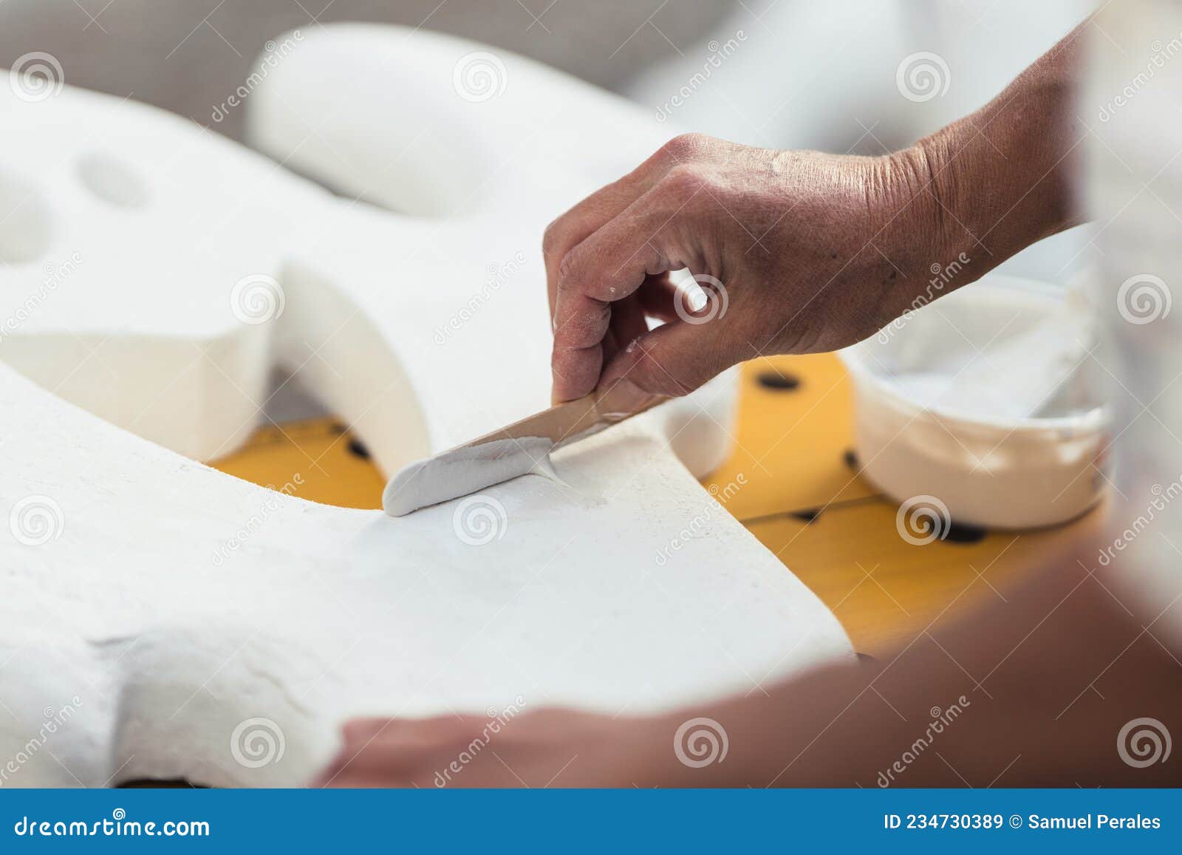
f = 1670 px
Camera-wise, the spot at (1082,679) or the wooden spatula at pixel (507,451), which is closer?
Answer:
Going with the spot at (1082,679).
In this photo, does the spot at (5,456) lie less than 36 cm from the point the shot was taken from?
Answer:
No
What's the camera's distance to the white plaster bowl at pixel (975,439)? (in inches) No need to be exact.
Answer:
I'd estimate 23 in.
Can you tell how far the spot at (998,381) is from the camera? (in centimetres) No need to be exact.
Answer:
Maybe 65 cm.
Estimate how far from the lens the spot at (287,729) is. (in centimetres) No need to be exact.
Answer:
About 48 cm.
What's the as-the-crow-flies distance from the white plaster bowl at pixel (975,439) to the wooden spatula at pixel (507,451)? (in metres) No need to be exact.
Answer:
Just about 0.17 m.
